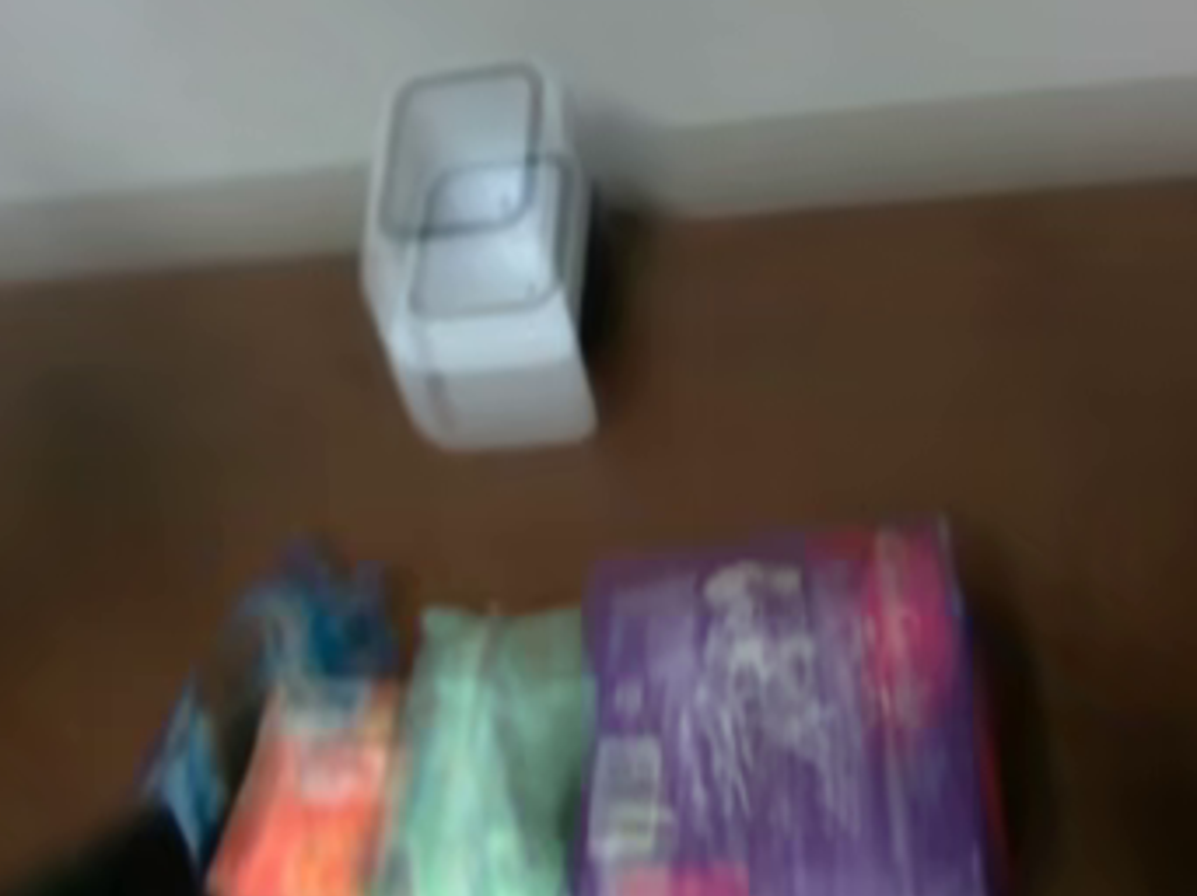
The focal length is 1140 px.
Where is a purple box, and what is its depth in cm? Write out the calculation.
Position in the image: (785, 880)
Opposite edges: (590, 797), (992, 788)
Size in pixels = √((992 − 590)² + (797 − 788)²) = 402 px
Actual size ≈ 10.8 cm
Distance = focal length × actual size ÷ size in pixels = 1140 × 10.8 ÷ 402 = 30.6 cm
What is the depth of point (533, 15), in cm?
53.4
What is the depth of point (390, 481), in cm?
47.3
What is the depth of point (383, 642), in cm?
42.3
